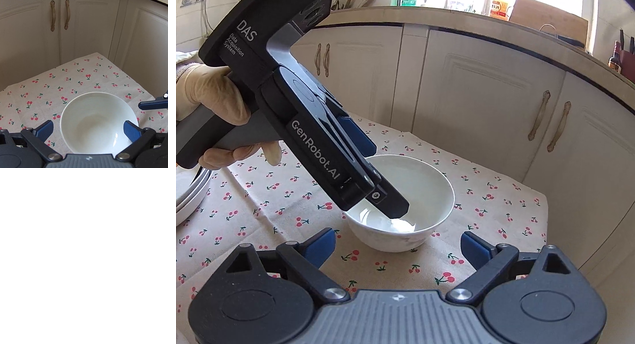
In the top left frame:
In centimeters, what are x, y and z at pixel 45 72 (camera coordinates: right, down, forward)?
(-9.7, -3.1, 29.0)

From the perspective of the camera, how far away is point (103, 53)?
2.597ft

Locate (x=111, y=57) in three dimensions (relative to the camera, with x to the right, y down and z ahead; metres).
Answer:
(0.194, -0.197, 0.830)

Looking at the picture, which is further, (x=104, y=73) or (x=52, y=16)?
(x=52, y=16)

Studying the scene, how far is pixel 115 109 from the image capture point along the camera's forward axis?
0.574 feet

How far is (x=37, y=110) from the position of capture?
0.215 m

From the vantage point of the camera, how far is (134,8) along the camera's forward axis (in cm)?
51.1

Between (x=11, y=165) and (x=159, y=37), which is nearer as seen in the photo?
(x=11, y=165)

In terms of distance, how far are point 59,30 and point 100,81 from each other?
35.1cm

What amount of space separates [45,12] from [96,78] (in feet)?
1.149

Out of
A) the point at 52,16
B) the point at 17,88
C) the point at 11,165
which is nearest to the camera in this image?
the point at 11,165

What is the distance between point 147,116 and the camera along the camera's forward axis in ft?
0.699

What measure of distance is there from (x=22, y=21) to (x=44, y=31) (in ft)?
0.362

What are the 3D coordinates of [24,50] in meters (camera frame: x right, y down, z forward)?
(-0.253, -0.145, 0.447)

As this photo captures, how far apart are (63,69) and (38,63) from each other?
0.296 m

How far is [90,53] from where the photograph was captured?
2.341 feet

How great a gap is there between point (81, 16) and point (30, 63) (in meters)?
0.325

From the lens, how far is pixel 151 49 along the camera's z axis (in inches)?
21.63

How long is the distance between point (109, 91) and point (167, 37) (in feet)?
1.523

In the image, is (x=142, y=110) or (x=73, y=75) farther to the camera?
(x=73, y=75)

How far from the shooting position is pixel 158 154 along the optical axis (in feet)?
0.163

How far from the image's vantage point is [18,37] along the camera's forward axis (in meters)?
0.391

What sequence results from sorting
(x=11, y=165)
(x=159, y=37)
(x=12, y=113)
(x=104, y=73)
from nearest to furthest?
1. (x=11, y=165)
2. (x=12, y=113)
3. (x=104, y=73)
4. (x=159, y=37)
